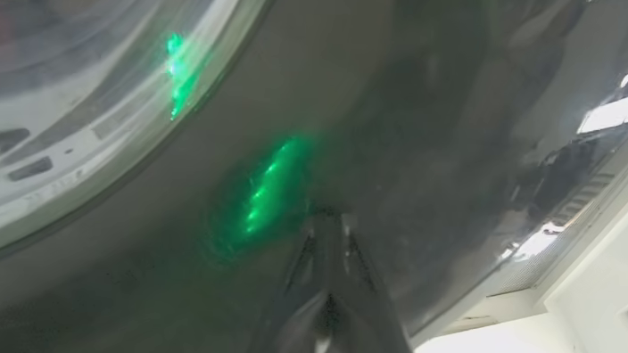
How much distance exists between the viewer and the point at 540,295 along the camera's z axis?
106.49 inches

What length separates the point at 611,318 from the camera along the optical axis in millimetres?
2281

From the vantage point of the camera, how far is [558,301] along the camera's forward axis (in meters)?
2.607

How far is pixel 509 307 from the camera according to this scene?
2.654m

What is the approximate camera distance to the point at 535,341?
249.9 cm
